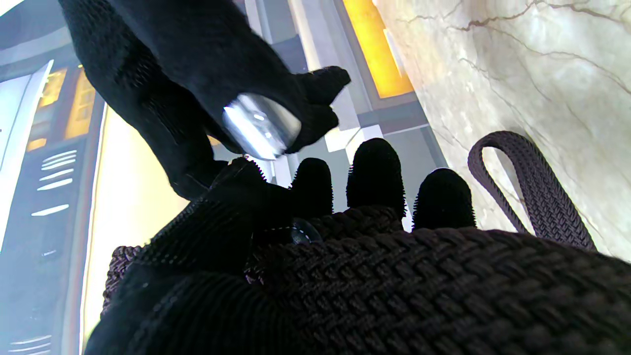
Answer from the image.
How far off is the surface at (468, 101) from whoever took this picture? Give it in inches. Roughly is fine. roughly 13 in
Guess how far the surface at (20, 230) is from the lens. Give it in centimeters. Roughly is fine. roughly 51 cm
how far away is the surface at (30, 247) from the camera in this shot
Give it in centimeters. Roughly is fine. roughly 50 cm
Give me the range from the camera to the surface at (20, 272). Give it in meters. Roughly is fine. roughly 0.48 m
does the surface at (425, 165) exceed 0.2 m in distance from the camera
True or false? true
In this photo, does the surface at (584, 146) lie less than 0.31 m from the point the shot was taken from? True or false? true
